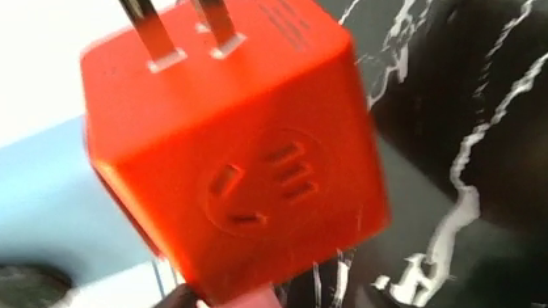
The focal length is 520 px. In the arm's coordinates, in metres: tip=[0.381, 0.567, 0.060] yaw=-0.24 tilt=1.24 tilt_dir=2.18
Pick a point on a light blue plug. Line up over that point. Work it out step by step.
Light blue plug: at (30, 201)
Where the gripper would land: (401, 274)
Error right in the image: about 0.002 m
Error up in the image: about 0.031 m
Image right, in the arm's axes = (cos(yaw), sin(yaw)) = (cos(-0.24), sin(-0.24)) = (0.971, -0.238)
Image up, in the arm's axes = (-sin(yaw), cos(yaw)) = (0.238, 0.971)
Move = error right * image right + error up * image up = 0.002 * (0.971, -0.238) + 0.031 * (0.238, 0.971) = (0.009, 0.030) m
Target = tip + move = (0.381, 0.567) + (0.009, 0.030) = (0.390, 0.597) m
Distance to move = sqrt(0.009^2 + 0.030^2) = 0.031 m
Already lined up (within 0.02 m)? 0.031 >= 0.02, so no
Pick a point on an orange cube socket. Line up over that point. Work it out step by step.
Orange cube socket: at (236, 154)
Where the gripper would land: (401, 274)
Error right in the image: about 0.028 m (as if seen from straight overhead; perspective puts the point's pixel left of the landing spot)
Error up in the image: about 0.042 m
Image right, in the arm's axes = (cos(yaw), sin(yaw)) = (cos(-0.24), sin(-0.24)) = (0.971, -0.238)
Image up, in the arm's axes = (-sin(yaw), cos(yaw)) = (0.238, 0.971)
Move = error right * image right + error up * image up = 0.028 * (0.971, -0.238) + 0.042 * (0.238, 0.971) = (0.037, 0.034) m
Target = tip + move = (0.381, 0.567) + (0.037, 0.034) = (0.418, 0.601) m
Distance to move = sqrt(0.037^2 + 0.034^2) = 0.050 m
Already lined up (within 0.02 m)? 0.050 >= 0.02, so no
